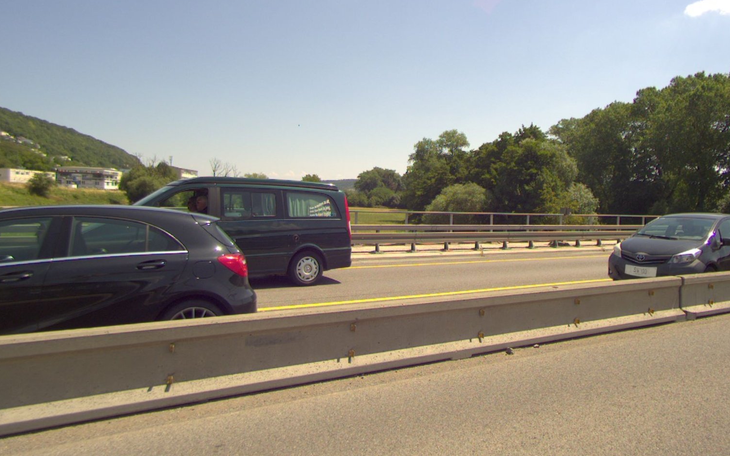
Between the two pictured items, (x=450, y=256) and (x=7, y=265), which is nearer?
(x=7, y=265)

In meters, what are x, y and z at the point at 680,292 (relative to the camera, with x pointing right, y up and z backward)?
(4.59, -0.90, -6.89)

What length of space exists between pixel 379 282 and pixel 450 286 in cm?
133

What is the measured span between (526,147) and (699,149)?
30391mm

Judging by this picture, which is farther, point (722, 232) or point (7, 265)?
point (722, 232)

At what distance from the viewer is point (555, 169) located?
251 feet

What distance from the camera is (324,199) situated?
29.9 ft

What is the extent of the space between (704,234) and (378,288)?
20.6ft

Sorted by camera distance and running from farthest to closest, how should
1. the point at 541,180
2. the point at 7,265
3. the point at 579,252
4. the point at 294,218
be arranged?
the point at 541,180, the point at 579,252, the point at 294,218, the point at 7,265

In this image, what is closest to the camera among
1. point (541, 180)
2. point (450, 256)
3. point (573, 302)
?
point (573, 302)

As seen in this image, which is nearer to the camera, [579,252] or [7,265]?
[7,265]

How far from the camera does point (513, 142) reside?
245 ft

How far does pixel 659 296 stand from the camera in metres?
6.61

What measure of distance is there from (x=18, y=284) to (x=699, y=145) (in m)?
94.1

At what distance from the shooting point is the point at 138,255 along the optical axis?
4.17 meters

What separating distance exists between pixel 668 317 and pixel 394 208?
1063 centimetres

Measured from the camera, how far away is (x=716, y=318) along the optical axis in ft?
21.5

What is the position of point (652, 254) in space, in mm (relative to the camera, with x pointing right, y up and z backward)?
(5482, -482, -9003)

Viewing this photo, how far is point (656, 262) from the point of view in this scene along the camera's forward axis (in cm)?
891

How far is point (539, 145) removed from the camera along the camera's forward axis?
244 ft

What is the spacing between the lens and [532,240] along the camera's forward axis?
18728 millimetres

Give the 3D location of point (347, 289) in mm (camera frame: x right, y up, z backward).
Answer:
(-299, -1031, -8398)

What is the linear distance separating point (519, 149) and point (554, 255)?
62132 millimetres
